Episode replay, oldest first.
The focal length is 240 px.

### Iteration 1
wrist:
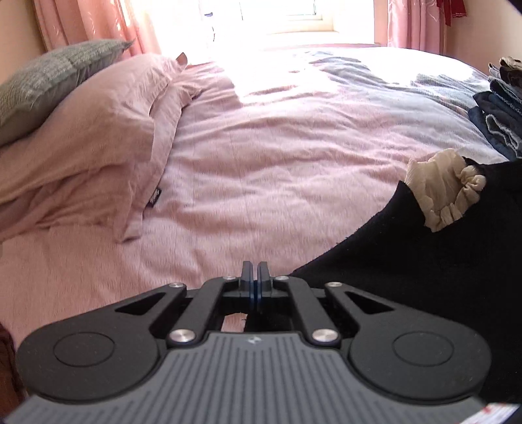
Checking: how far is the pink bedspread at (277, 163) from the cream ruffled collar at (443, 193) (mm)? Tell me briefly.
Roughly 233 mm in a straight line.


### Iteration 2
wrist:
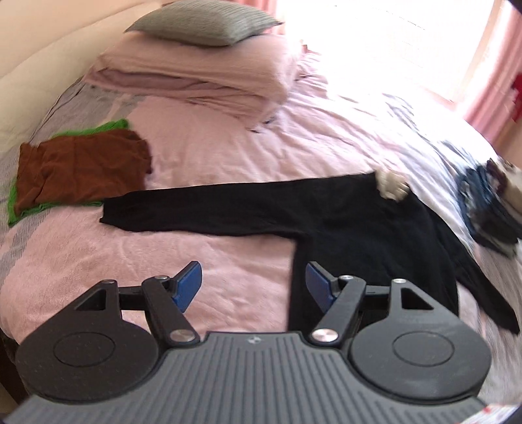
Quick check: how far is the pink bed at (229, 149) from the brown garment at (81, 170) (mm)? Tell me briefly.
It comes to 359 mm.

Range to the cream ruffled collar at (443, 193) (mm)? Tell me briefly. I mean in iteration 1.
Looks like 214 mm.

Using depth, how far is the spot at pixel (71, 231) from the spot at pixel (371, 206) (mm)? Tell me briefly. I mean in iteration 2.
About 652 mm, straight-line.

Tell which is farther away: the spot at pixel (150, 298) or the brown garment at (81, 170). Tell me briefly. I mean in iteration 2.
The brown garment at (81, 170) is more distant.

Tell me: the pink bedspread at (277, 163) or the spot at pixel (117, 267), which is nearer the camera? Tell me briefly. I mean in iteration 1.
The nearer one is the spot at pixel (117, 267).

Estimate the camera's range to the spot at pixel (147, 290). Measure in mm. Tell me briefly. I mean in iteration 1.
I'd estimate 240 mm.

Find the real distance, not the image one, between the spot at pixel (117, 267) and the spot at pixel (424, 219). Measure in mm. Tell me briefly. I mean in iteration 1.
Roughly 358 mm.

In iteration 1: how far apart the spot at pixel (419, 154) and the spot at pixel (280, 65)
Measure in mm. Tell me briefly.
Just about 530 mm.

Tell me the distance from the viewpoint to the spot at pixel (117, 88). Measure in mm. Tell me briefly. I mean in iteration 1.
Somewhere near 291 mm.

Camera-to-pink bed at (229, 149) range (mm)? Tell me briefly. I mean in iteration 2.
I'd say 567 mm.

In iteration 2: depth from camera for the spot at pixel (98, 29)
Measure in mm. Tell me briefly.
About 667 mm from the camera.

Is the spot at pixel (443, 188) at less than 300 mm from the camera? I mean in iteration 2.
No.

